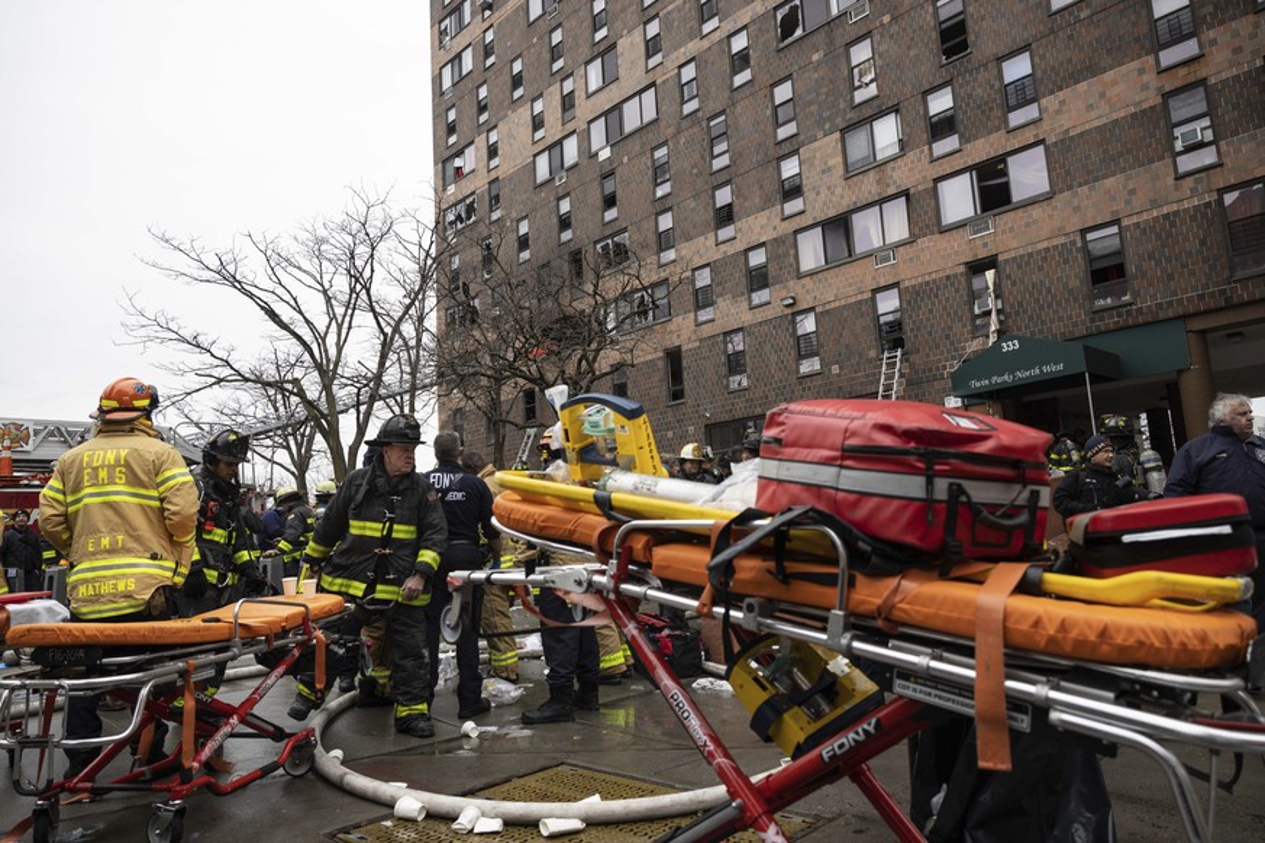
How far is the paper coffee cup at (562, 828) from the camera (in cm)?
369.1
